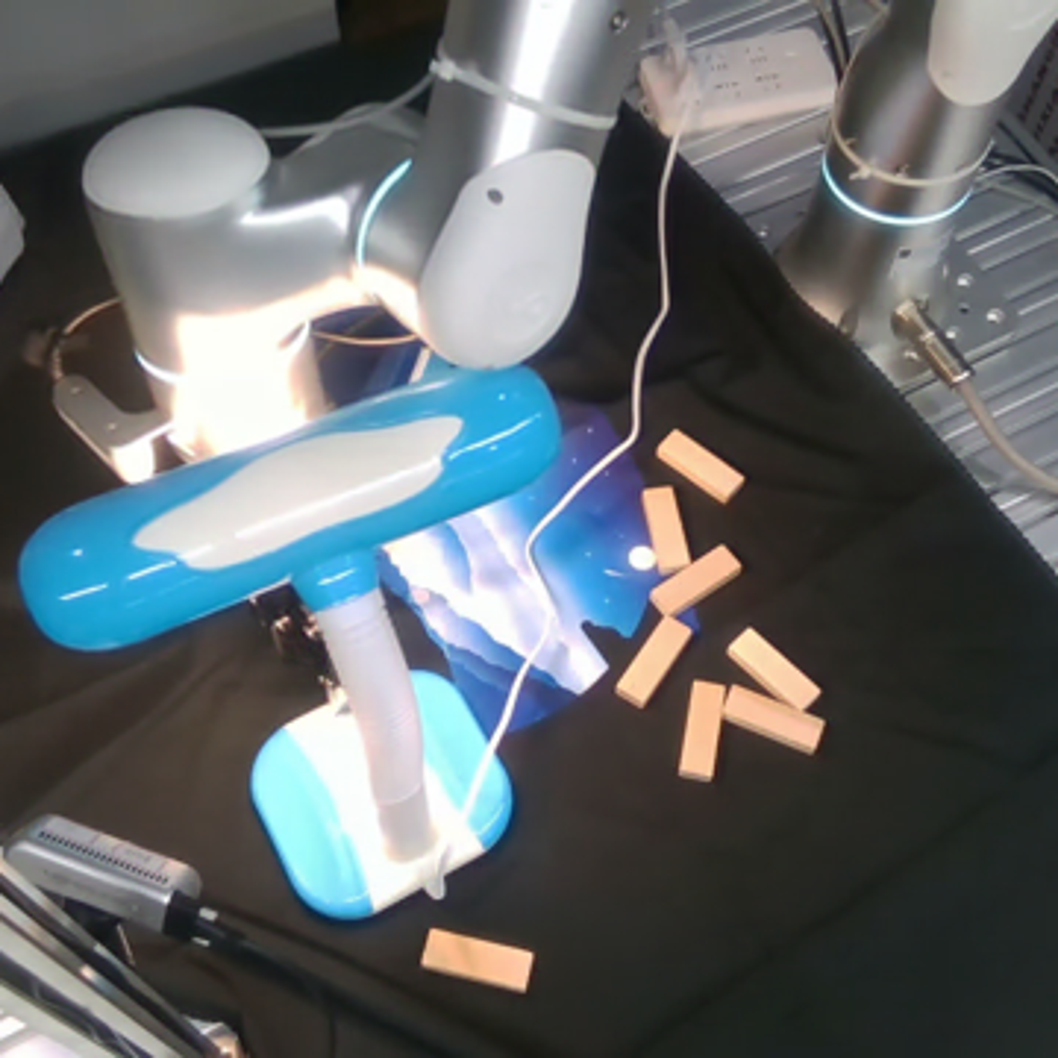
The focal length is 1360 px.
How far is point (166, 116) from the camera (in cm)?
65.8
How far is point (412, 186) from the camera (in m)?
0.694
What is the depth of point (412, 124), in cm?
74.4
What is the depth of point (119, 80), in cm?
67.8
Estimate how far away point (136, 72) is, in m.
0.683
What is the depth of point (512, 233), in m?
0.675
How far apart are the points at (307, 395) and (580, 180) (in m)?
0.221
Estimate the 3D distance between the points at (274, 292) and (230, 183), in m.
0.074
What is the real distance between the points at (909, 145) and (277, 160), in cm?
52.8
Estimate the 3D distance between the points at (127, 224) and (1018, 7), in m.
0.598
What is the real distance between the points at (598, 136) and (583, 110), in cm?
2.1
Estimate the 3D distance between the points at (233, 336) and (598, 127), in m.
0.227
